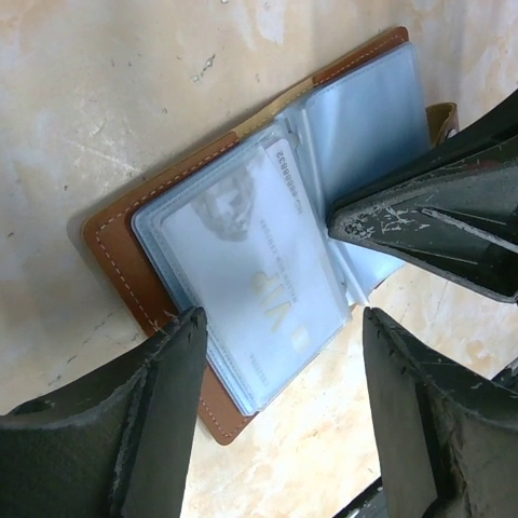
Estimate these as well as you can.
Give me the side offset to the white VIP card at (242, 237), measured from the fingertips. Answer: Around 1.4 centimeters left.
The white VIP card — how far ahead of the fingertips along the approach axis? Answer: About 2.6 centimeters along the axis.
